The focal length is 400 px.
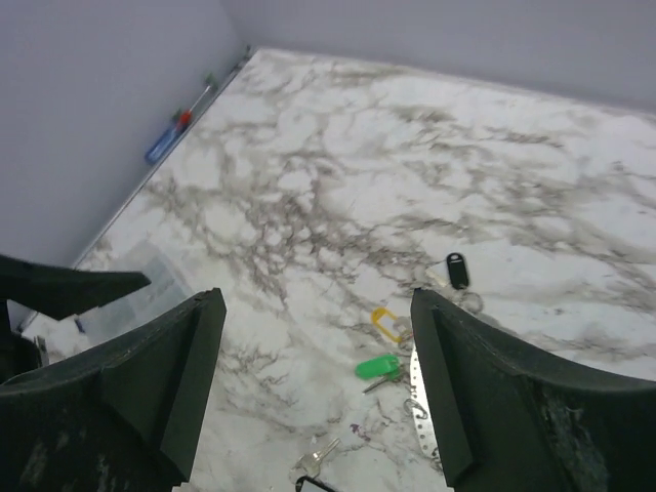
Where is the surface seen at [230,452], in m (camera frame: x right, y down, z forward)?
(-0.112, 0.225, 0.441)

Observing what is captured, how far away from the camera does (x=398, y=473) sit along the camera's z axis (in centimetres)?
38.8

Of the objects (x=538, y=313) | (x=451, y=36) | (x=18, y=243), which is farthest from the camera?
(x=18, y=243)

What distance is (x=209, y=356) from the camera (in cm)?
13.5

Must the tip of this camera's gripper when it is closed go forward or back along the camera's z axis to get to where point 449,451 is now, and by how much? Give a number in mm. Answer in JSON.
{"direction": "back", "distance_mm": 43}

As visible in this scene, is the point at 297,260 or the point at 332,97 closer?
the point at 297,260

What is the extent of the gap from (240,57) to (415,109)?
43.7 centimetres

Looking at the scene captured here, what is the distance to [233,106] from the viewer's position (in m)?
0.726

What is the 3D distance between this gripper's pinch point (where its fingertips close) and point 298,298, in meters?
0.362

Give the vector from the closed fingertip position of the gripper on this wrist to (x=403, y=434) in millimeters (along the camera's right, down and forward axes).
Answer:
(79, 167, 254)

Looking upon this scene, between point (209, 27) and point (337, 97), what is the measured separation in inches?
12.32

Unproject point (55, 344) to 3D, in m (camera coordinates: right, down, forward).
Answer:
(-0.403, 0.140, 0.581)

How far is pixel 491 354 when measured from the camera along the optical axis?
0.276 feet

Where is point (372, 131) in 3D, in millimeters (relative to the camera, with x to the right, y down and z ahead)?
(62, -176, 604)

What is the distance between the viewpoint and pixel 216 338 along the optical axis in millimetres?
144

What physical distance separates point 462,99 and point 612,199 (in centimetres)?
24.5

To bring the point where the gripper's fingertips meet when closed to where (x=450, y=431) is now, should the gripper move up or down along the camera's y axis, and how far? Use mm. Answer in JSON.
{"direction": "down", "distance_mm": 28}

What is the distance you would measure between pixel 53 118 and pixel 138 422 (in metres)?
0.679

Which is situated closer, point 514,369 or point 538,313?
point 514,369

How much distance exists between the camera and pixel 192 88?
0.775 m

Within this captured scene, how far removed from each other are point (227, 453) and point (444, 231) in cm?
36.0

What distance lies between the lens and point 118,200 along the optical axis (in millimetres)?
731

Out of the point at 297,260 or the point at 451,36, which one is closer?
the point at 297,260

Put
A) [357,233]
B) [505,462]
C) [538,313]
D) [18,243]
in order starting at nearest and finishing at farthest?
[505,462] → [538,313] → [357,233] → [18,243]

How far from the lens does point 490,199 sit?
0.498 metres

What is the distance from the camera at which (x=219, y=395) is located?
476 mm

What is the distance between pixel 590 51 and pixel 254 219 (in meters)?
0.484
